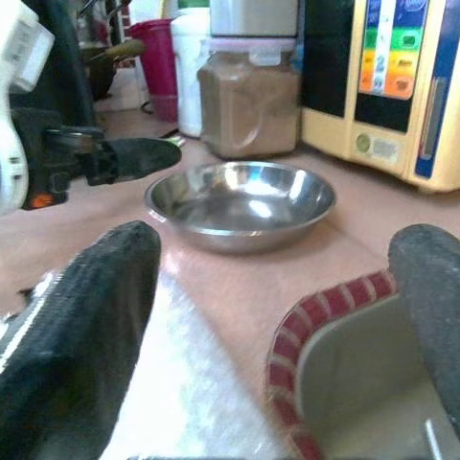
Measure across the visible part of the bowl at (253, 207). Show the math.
True size ≈ 14.4 cm
Edges: (148, 207), (333, 207)
Apparent size = 333 − 148 = 185 px
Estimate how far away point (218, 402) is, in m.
0.147
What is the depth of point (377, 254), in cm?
29.6
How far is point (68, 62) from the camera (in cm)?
40.4
